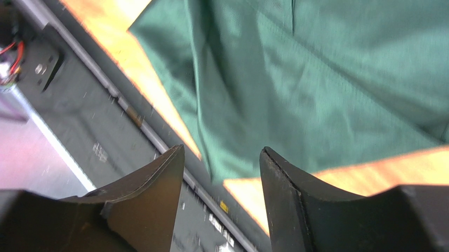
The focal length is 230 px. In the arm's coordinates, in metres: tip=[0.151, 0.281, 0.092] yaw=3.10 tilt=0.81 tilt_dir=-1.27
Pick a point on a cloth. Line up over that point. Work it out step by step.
Cloth: pixel (309, 78)
Going straight down, the gripper lands at: (249, 132)
Error right in the image ≈ 0.054 m
Error up in the image ≈ 0.051 m
Image right, in the arm's axes = (cos(yaw), sin(yaw)) = (cos(3.10), sin(3.10)) = (-0.999, 0.042)
Image up, in the arm's axes = (-sin(yaw), cos(yaw)) = (-0.042, -0.999)
Move = error right * image right + error up * image up = 0.054 * (-0.999, 0.042) + 0.051 * (-0.042, -0.999) = (-0.056, -0.049) m
Goal = tip + move = (0.151, 0.281) + (-0.056, -0.049) = (0.095, 0.232) m
Length of the move = sqrt((-0.056)^2 + (-0.049)^2) = 0.074 m
Lined up to begin with (within 0.02 m)? 0.074 >= 0.02, so no
